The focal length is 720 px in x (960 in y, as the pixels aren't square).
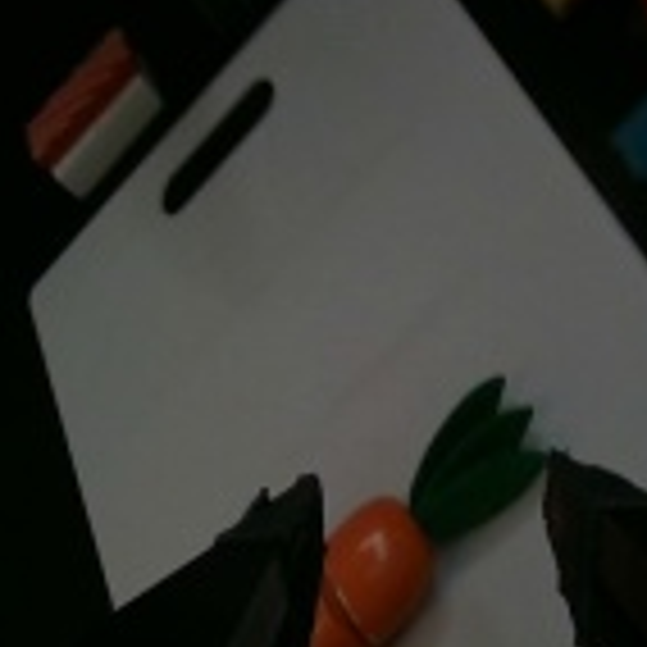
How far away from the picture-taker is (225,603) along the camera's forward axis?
94mm

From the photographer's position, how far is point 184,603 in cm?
9.4

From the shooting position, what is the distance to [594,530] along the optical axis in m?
0.112

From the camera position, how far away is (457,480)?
0.273 metres

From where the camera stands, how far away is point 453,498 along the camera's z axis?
0.894 ft
